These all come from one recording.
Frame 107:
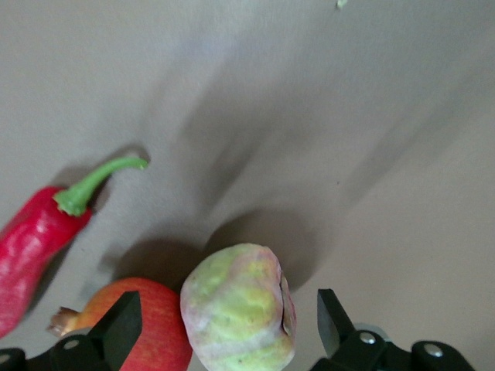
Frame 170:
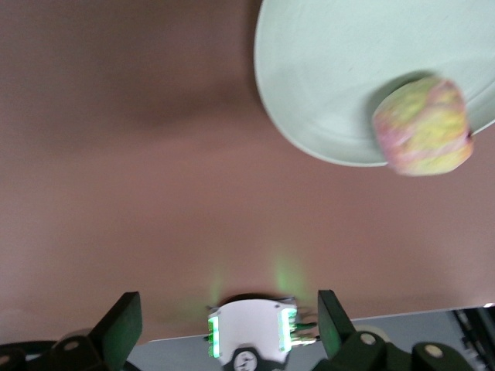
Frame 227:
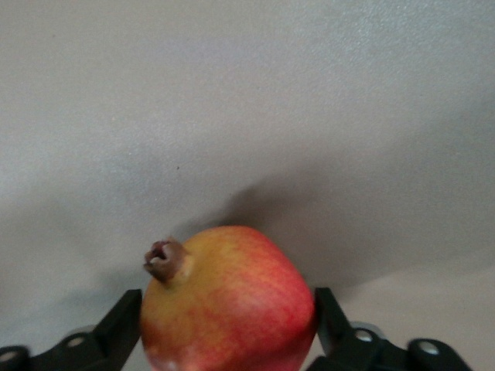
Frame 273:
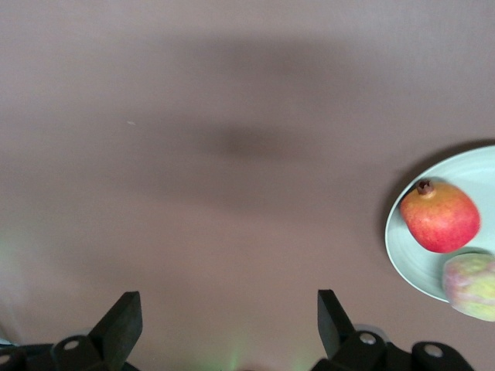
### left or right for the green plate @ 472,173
right

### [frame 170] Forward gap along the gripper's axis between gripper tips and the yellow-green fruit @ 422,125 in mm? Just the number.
64

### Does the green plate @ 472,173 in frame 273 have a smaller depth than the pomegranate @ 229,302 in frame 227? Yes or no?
no

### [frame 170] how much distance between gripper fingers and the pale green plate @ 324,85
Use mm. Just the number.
185

